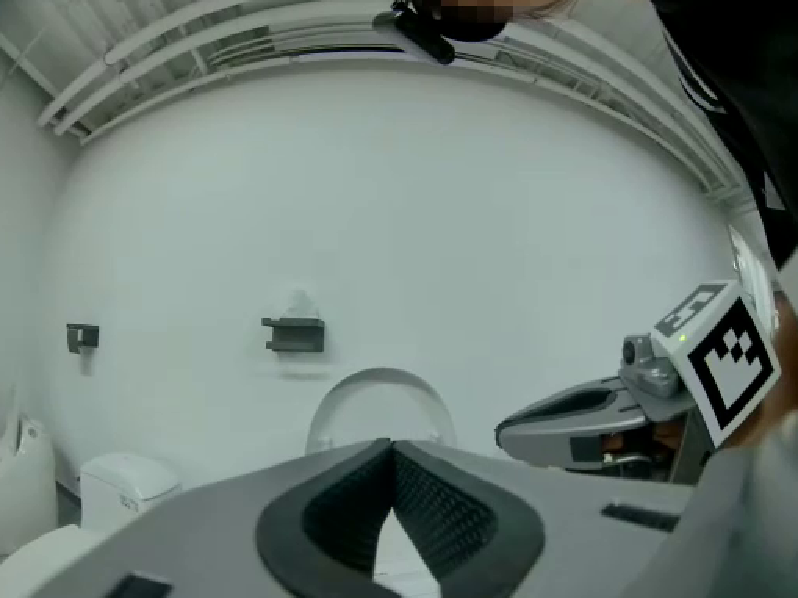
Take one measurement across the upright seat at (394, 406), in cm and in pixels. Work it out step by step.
Physical size ≈ 31.5 cm
Edge pixels: (315, 411), (445, 403)
Size in pixels = sqrt((445 - 315)^2 + (411 - 403)^2) = 130 px
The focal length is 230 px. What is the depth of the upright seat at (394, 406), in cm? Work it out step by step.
Depth = focal length * physical size / size in pixels = 230 * 31.5 / 130 = 55.7 cm
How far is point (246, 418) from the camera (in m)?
0.718
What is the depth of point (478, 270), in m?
0.817
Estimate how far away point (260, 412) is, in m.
0.723
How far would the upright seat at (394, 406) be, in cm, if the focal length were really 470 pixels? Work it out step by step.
Depth = focal length * physical size / size in pixels = 470 * 31.5 / 130 = 113.9 cm
